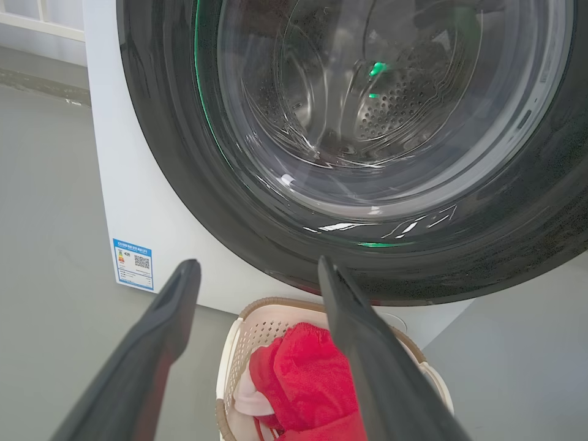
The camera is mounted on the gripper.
Find the basket and give the pixel.
Answer:
x=256, y=331
Could you check if the blue label is closer to the camera than 70 cm?
Answer:
yes
Work out how far the door located at x=256, y=183 is from the camera's viewpoint. [cm] A rough figure will do.
Answer:
35 cm
